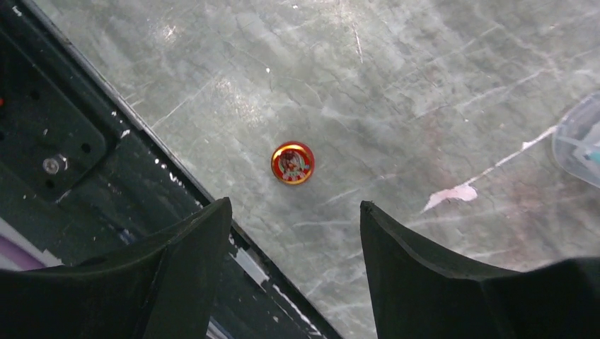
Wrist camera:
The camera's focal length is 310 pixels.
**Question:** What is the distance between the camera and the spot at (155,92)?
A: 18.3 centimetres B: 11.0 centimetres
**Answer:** A

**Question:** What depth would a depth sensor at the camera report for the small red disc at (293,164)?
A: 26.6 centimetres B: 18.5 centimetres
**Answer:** B

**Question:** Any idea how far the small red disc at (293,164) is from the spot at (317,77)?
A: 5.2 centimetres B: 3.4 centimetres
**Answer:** A

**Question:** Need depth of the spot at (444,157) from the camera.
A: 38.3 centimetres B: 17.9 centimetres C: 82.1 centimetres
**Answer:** B

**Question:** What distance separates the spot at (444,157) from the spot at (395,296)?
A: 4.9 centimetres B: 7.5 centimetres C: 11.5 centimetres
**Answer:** C

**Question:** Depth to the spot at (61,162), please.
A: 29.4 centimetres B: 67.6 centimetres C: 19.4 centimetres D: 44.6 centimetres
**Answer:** C

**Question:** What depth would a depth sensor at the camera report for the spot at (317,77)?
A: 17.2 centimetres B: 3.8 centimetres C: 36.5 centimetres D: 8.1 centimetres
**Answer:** A

